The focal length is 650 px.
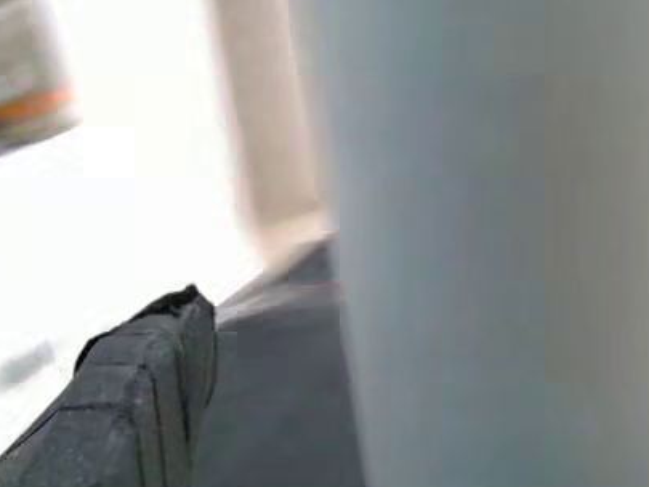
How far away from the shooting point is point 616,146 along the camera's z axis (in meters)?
0.04

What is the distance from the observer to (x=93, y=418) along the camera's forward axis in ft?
0.23

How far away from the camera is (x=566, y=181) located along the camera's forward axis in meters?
0.04

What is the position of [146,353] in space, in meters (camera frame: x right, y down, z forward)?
(-0.022, 0.014, 0.080)

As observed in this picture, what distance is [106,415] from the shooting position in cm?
6.9

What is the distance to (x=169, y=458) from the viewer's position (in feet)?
0.25

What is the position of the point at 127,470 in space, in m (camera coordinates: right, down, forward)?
(-0.020, 0.023, 0.066)

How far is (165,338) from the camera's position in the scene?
8.5 cm

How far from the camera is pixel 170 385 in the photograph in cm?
8.0

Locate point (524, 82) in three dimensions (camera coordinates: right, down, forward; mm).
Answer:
(12, -10, 39)

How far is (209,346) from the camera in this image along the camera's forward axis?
10.1 cm

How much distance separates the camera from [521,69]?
0.128 feet
